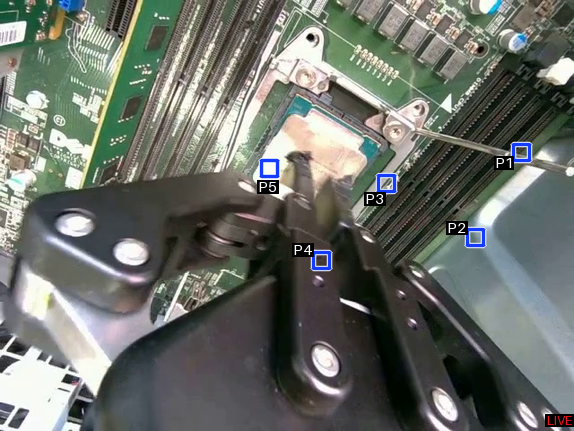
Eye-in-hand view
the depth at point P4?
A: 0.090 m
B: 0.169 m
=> A
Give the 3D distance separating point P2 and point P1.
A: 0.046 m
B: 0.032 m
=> A
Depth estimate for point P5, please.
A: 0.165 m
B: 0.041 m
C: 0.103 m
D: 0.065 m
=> A
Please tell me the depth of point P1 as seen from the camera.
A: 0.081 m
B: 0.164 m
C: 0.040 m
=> B
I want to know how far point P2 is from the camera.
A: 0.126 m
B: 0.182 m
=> B
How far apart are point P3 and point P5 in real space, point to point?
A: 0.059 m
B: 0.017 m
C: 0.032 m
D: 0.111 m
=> A
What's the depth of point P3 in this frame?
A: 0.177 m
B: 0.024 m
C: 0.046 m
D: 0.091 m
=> A
